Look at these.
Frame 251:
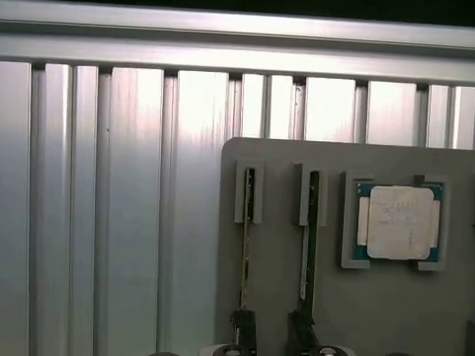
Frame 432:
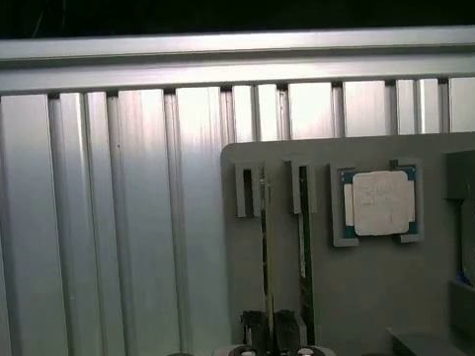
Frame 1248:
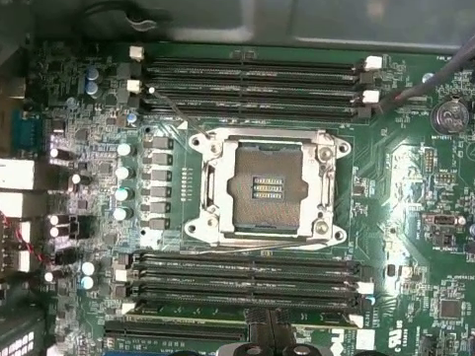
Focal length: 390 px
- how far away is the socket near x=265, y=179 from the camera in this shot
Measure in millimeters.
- Approx. 249 millimetres.
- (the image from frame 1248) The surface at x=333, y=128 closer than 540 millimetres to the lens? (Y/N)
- Y.
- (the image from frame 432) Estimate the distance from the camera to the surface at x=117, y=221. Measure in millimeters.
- Approx. 275 millimetres.
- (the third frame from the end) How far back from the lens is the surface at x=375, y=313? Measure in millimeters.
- Approx. 235 millimetres.
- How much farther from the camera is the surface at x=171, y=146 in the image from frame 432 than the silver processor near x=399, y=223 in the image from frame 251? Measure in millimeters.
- 56 millimetres.
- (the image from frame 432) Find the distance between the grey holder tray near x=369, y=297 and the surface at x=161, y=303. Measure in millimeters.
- Approx. 149 millimetres.
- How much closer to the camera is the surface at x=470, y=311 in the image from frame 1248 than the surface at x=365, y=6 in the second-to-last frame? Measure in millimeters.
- 885 millimetres.
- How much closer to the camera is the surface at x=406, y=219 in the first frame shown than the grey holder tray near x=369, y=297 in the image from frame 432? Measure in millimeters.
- 47 millimetres.
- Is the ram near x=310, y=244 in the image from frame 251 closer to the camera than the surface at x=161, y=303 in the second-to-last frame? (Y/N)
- Y.
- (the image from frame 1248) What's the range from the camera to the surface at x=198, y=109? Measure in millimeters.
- Approx. 254 millimetres.
